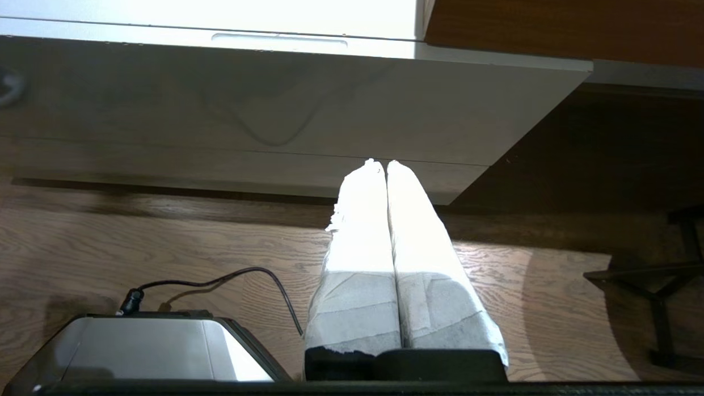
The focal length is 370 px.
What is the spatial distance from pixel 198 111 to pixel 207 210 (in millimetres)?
490

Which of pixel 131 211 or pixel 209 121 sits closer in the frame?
pixel 209 121

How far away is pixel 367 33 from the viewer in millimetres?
316

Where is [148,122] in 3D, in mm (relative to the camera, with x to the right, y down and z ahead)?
(-266, -99, 477)

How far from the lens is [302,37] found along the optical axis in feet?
1.04

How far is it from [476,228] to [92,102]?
29.84 inches

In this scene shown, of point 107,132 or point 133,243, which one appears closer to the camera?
point 107,132

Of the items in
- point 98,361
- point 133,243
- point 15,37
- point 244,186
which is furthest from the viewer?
point 133,243

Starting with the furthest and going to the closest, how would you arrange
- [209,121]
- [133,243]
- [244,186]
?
[133,243]
[244,186]
[209,121]

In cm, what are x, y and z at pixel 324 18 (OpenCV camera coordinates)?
(-2.4, -15.9, 32.1)

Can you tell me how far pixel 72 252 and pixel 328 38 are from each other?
2.858ft

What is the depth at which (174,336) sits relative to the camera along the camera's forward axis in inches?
22.39

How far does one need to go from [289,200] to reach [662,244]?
0.90m

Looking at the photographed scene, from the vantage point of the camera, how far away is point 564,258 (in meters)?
0.84

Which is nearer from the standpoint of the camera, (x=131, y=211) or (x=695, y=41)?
(x=695, y=41)

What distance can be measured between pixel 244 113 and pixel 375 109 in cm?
15.6

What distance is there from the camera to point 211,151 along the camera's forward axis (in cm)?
56.4

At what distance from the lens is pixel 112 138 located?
1.751ft

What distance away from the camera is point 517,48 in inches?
12.05

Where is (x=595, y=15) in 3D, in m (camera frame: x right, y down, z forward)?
(0.179, -0.134, 0.263)

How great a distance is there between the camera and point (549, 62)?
314mm

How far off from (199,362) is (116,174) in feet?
1.35

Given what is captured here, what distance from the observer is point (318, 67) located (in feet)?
1.10
